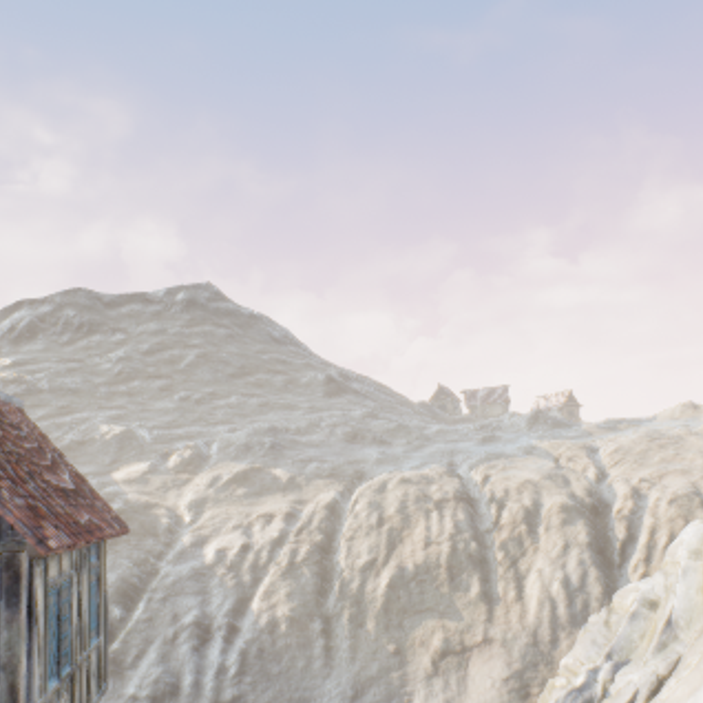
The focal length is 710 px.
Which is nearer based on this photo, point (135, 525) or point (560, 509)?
point (560, 509)

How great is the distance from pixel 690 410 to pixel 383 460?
30989mm

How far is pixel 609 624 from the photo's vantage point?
33125mm

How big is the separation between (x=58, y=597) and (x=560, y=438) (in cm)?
6157

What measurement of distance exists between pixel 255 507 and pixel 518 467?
19887 mm

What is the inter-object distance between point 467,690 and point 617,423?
1767 inches

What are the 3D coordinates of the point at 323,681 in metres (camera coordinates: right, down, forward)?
(-1.28, 15.30, 33.42)

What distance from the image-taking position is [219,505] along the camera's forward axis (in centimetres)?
5340

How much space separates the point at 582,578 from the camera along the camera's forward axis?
121 ft

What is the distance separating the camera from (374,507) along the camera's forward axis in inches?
1909

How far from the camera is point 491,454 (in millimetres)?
59216

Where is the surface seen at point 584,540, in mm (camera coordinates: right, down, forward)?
(13004, 10601, 40110)

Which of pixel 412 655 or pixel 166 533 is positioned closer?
pixel 412 655

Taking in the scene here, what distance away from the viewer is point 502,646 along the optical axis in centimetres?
3413

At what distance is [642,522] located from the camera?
40845 millimetres

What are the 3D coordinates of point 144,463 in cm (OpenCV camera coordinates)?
(-1840, 1003, 6338)

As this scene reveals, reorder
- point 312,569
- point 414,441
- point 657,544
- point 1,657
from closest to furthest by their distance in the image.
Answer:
point 1,657 < point 657,544 < point 312,569 < point 414,441

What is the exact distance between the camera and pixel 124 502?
51.6m

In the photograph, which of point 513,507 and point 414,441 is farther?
point 414,441

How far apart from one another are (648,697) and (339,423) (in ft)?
170

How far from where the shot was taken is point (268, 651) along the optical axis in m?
35.0

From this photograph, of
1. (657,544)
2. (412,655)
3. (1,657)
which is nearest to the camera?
(1,657)

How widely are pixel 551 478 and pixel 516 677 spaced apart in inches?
769
